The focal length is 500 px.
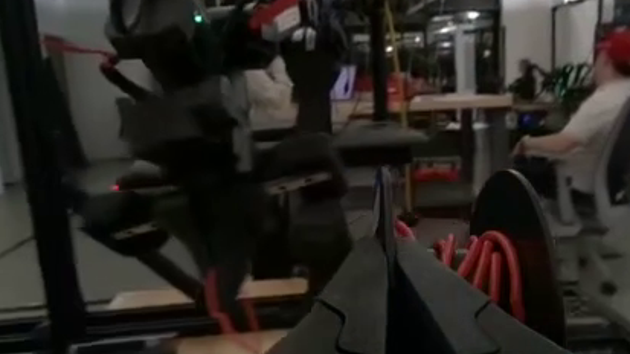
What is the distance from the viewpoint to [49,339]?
2.255 feet

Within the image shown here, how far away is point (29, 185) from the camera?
0.649m

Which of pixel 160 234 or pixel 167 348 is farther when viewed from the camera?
pixel 167 348

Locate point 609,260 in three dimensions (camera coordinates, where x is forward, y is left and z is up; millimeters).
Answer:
(2922, -1803, -509)

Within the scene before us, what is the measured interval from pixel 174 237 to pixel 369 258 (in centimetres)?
28.1

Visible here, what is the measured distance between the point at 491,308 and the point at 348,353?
25 mm

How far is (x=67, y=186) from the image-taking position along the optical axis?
0.663 metres

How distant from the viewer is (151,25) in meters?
0.331

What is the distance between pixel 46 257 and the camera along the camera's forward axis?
66.7cm

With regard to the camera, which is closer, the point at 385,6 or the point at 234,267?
the point at 234,267

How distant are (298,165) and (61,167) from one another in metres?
0.451

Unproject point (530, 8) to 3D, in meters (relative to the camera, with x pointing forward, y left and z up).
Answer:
(5.121, -2.293, 1.795)

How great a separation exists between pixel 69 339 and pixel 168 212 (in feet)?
1.481

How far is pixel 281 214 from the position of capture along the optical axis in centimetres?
36.2

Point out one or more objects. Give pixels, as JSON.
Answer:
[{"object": "cord", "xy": [488, 255]}]

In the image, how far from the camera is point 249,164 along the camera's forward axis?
14.03 inches

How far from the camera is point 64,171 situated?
2.167 ft

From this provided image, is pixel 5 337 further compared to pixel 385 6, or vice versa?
pixel 385 6
